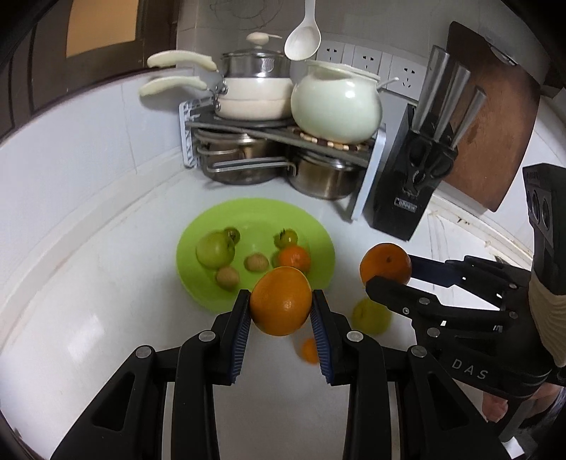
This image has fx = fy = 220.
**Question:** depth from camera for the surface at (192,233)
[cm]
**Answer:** About 30.5 centimeters.

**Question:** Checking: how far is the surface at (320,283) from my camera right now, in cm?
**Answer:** About 26.7 centimeters.

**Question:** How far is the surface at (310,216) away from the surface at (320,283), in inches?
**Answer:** About 5.0 inches.

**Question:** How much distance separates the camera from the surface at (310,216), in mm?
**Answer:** About 353 millimeters.

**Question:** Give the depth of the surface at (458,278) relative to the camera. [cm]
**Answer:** About 12.3 centimeters.

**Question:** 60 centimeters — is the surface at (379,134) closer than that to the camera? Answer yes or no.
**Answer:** Yes.

